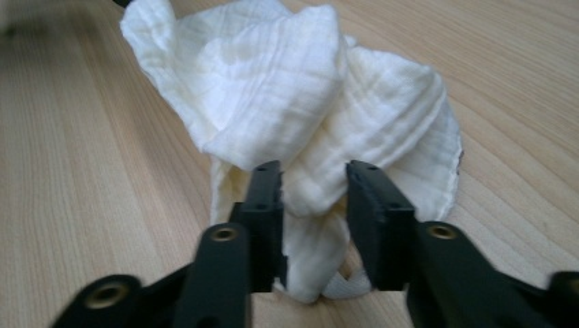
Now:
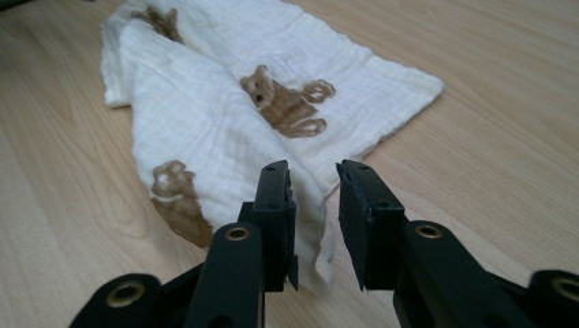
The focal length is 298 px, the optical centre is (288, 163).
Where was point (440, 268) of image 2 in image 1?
on the gripper
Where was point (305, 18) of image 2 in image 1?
out of view
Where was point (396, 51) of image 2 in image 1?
out of view
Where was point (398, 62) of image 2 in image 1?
out of view
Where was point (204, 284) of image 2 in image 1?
on the gripper
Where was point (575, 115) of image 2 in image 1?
out of view
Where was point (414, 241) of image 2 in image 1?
on the gripper
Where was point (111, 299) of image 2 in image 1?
on the gripper
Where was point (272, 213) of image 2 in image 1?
on the gripper
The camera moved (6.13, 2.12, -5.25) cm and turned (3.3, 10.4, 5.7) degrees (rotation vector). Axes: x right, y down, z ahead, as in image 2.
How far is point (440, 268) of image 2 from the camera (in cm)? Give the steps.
In image 1: it moves with the camera, so can't triangulate
Estimated depth ≈ 5.7 cm
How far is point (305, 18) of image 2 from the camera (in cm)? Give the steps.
In image 1: out of view, so can't triangulate
Estimated depth ≈ 27.9 cm
